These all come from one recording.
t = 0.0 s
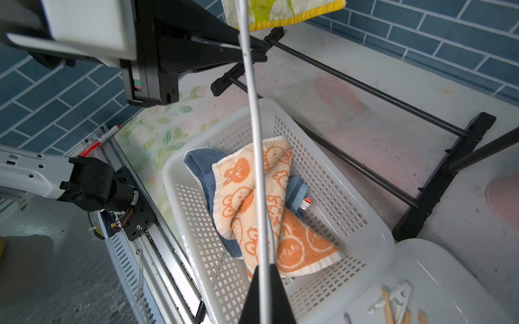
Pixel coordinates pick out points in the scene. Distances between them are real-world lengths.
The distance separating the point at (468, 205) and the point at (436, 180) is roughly 6.8 cm.
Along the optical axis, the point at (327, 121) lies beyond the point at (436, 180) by 12.4 cm.
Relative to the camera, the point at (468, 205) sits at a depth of 33.0 cm.
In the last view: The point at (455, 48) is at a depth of 42.8 cm.
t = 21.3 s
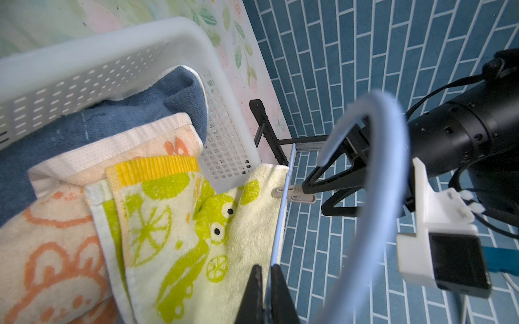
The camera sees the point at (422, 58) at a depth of 50.3 cm.
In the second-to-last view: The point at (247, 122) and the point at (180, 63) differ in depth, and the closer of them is the point at (180, 63).
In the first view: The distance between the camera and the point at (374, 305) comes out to 29.6 cm.
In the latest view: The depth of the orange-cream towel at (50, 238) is 12.1 cm.
